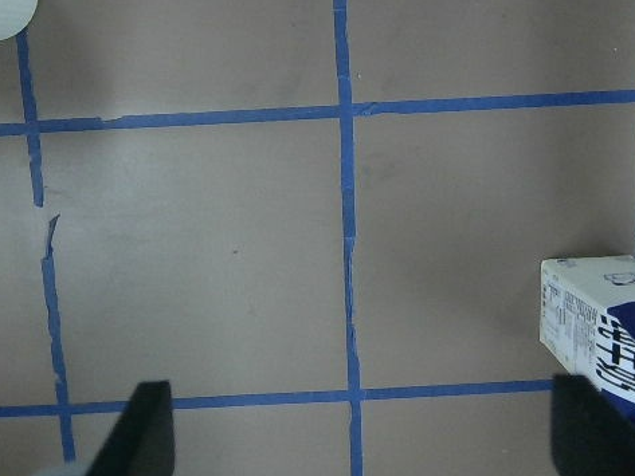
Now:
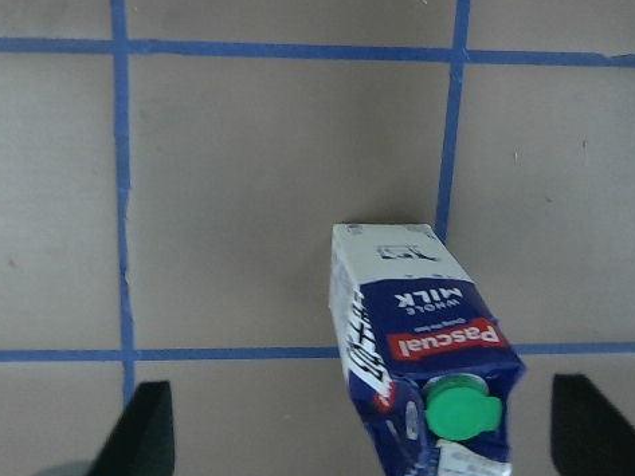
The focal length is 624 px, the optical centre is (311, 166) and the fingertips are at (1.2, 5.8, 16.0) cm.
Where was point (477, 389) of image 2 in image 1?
out of view
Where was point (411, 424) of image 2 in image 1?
out of view
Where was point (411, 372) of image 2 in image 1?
out of view
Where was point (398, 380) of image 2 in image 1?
out of view
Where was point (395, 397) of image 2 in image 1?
out of view
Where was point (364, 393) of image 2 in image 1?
[629, 409]
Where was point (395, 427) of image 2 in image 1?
out of view
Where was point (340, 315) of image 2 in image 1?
[575, 342]
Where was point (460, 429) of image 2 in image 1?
out of view
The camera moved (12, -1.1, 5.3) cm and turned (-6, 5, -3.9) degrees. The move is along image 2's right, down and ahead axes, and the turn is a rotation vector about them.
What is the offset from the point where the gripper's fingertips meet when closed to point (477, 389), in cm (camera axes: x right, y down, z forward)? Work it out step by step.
Same point in image 1: out of view, so can't triangulate
Depth ≈ 29.8 cm
Right of the camera = (x - centre x) · depth / focal length = (477 - 311) · 29.8 / 624 = 7.9 cm
Down from the camera = (y - centre y) · depth / focal length = (389 - 166) · 29.8 / 624 = 10.6 cm
Offset = (right, down, depth) - fingertips = (7.9, 10.6, 29.8) - (1.2, 5.8, 16.0) = (6.7, 4.8, 13.8) cm
Between the fingers? no
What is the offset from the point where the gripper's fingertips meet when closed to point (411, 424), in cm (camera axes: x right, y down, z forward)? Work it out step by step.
Same point in image 1: out of view, so can't triangulate
Depth ≈ 31.3 cm
Right of the camera = (x - centre x) · depth / focal length = (411 - 311) · 31.3 / 624 = 5.0 cm
Down from the camera = (y - centre y) · depth / focal length = (424 - 166) · 31.3 / 624 = 12.9 cm
Offset = (right, down, depth) - fingertips = (5.0, 12.9, 31.3) - (1.2, 5.8, 16.0) = (3.8, 7.1, 15.3) cm
Between the fingers? no
